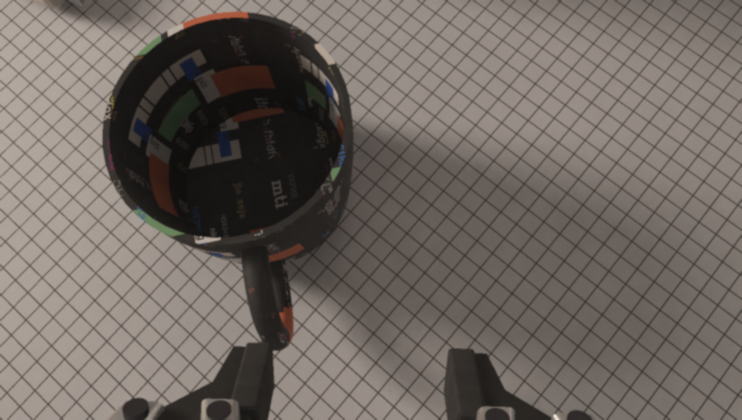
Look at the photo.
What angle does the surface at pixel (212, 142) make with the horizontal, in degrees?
0 degrees

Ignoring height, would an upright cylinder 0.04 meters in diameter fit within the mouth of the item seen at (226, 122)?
yes

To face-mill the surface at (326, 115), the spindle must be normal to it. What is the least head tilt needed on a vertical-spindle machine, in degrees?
84 degrees

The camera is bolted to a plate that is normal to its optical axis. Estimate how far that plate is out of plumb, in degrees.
74 degrees

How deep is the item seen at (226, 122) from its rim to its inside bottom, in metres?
0.07 meters

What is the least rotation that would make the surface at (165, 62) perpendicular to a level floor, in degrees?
2 degrees

